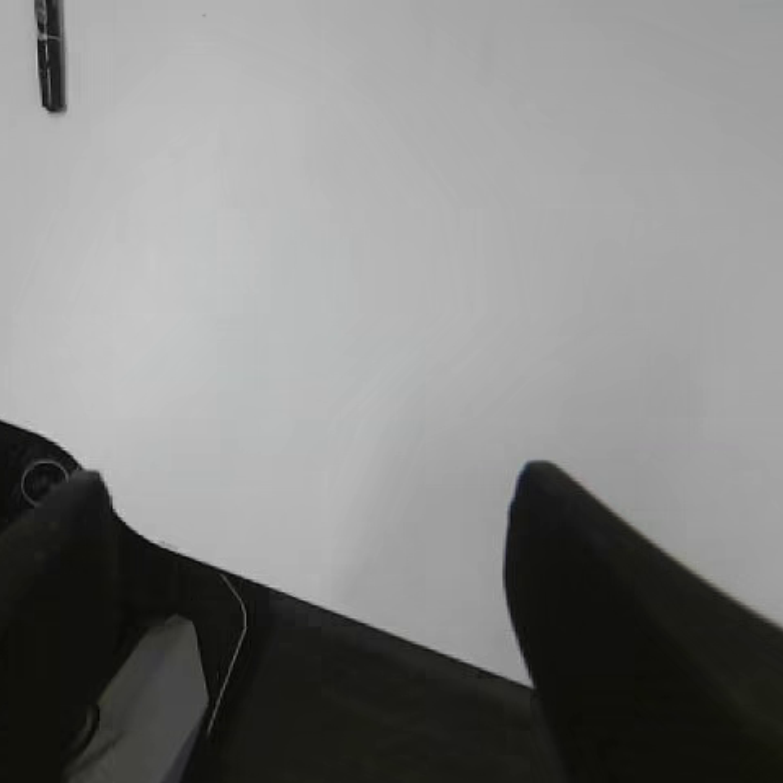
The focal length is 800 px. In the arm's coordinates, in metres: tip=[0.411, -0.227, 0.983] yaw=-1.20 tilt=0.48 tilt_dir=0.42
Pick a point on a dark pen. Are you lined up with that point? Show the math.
Dark pen: at (51, 72)
Spot straight below the gripper: (320, 452)
Error right in the picture ≈ -0.107 m
Error up in the picture ≈ 0.151 m
Picture right, in the arm's axes = (cos(yaw), sin(yaw)) = (cos(-1.20), sin(-1.20)) = (0.362, -0.932)
Picture up, in the arm's axes = (-sin(yaw), cos(yaw)) = (0.932, 0.362)
Move = error right × picture right + error up × picture up = -0.107 × (0.362, -0.932) + 0.151 × (0.932, 0.362) = (0.102, 0.154) m
Target = tip + move = (0.411, -0.227) + (0.102, 0.154) = (0.513, -0.073) m
Distance to move = √(0.102² + 0.154²) = 0.185 m
Lined up (within 0.02 m)? 0.185 ≥ 0.02, so no
